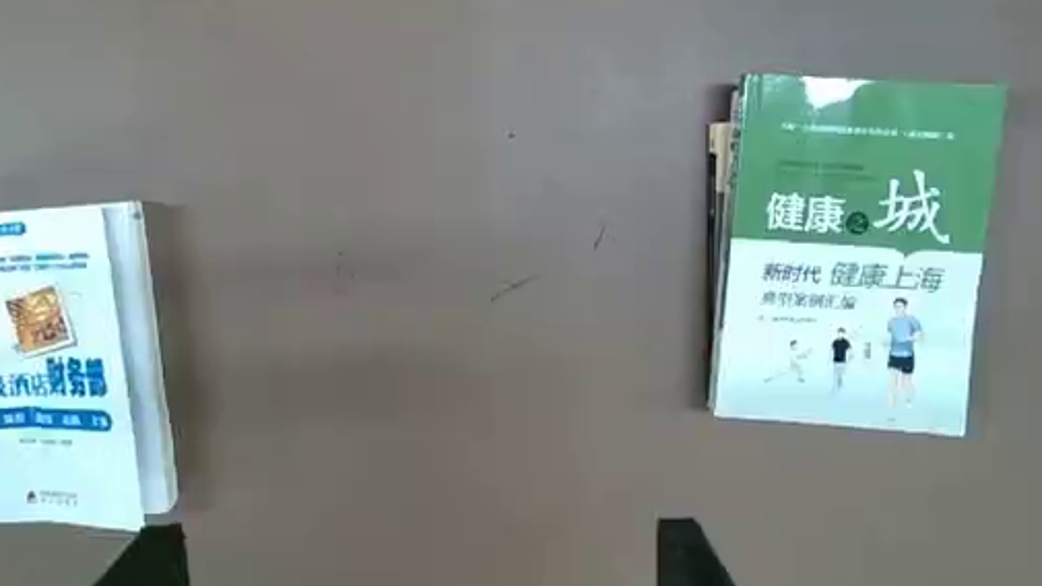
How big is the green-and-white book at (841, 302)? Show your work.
True span ≈ 23.9 cm
Edge pixels: (832, 425), (860, 79)
Span in the image = sqrt((860 - 832)^2 + (425 - 79)^2) = 347 px
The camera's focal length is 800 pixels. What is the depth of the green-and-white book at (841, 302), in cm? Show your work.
Distance = focal length * true span / span in the image = 800 * 23.9 / 347 = 55.1 cm
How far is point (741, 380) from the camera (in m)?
0.56
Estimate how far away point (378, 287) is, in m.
0.60
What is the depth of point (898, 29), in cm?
56.8
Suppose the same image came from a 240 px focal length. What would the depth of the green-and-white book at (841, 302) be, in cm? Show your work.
Distance = focal length * true span / span in the image = 240 * 23.9 / 347 = 16.5 cm
